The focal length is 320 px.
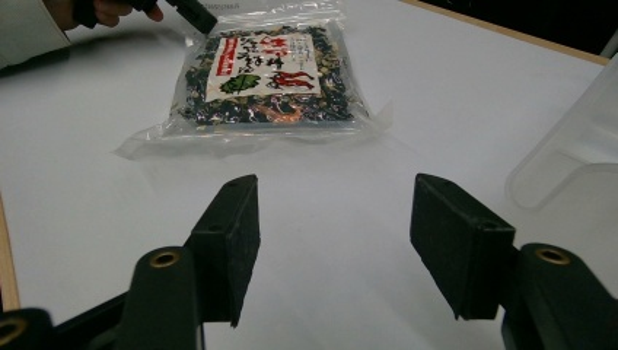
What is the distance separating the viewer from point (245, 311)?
0.161m

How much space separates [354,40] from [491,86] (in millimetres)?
162

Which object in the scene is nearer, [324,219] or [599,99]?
[324,219]

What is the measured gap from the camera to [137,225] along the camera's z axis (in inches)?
7.87

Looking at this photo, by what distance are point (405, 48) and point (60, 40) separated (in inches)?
15.16

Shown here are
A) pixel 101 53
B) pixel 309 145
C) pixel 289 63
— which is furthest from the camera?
pixel 101 53

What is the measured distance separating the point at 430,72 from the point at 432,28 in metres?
0.115

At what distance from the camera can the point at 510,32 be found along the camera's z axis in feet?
1.303

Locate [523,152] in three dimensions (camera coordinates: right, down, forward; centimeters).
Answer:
(16.4, -1.7, 23.9)

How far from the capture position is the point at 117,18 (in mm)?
368

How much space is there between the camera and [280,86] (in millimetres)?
278

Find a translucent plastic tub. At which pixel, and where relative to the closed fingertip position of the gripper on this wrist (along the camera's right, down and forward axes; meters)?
(576, 146), offset (0.195, -0.028, 0.127)

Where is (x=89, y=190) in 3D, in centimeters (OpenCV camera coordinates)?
(-15.3, 1.1, 22.0)

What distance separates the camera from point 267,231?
19.5 centimetres

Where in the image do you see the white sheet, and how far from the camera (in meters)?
(88,190), 0.221 meters

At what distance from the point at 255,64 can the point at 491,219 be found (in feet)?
0.898

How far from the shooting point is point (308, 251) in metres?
0.184

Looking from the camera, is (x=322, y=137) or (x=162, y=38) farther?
(x=162, y=38)

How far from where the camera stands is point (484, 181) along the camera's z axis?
0.718ft
